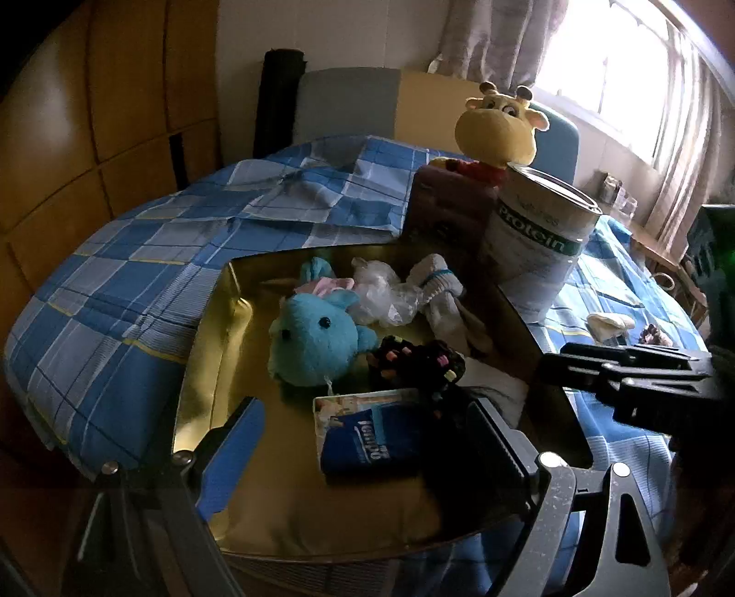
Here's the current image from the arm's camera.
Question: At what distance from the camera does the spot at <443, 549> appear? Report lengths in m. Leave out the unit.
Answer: 0.141

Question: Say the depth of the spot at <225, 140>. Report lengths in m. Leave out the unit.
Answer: 1.087

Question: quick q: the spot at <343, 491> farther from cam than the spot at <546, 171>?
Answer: No

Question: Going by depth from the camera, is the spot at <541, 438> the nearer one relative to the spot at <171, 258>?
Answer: Yes

